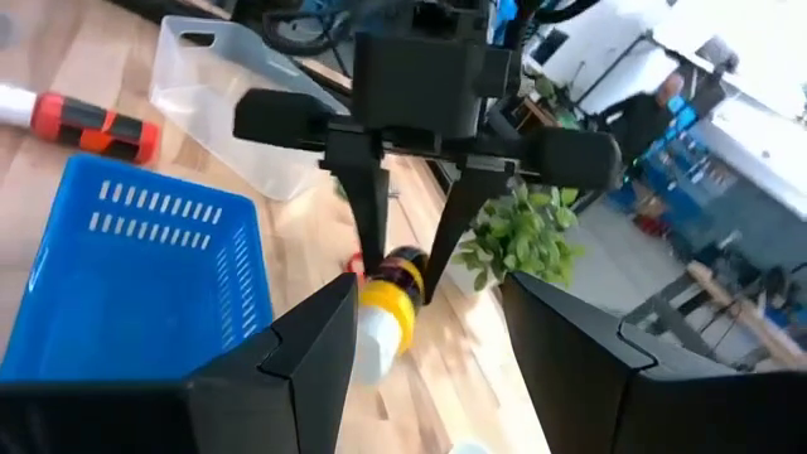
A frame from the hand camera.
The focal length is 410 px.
Input: Is the bottle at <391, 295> or the potted plant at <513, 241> located closer to the gripper's fingertips?
Output: bottle
Input: Okay, so there's the bottle. Is the blue basket at <146, 296> farther from the camera than that, or closer?
Output: farther
Input: Judging by the photo, is the blue basket at <146, 296> more to the left or more to the right than the potted plant?
Output: left
